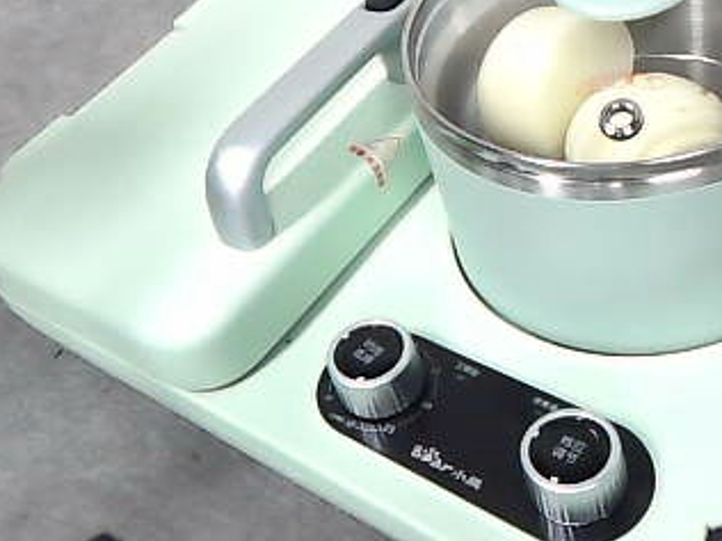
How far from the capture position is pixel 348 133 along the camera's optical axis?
427mm

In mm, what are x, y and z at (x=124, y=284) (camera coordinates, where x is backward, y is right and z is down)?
(-412, -93, 6)

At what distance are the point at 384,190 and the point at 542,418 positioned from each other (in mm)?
137

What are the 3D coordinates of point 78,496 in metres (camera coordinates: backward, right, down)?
(-0.459, -0.125, 0.100)

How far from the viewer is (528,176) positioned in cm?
31.4

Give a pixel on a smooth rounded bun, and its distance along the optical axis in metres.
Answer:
(551,74), 0.379 metres

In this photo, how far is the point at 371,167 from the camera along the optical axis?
0.428 metres

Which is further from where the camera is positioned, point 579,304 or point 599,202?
point 579,304

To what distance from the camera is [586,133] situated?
364mm

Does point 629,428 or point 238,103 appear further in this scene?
point 238,103

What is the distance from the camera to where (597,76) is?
15.14 inches

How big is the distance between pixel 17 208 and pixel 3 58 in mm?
313

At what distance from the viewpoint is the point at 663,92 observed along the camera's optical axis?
0.353 metres

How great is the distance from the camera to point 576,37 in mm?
382

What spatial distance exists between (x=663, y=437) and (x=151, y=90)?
0.290 meters

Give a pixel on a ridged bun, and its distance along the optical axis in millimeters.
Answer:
(650, 117), 348 millimeters

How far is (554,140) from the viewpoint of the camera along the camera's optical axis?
1.250 feet

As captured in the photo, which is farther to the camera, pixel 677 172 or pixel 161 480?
pixel 161 480

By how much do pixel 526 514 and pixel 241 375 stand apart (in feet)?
0.422
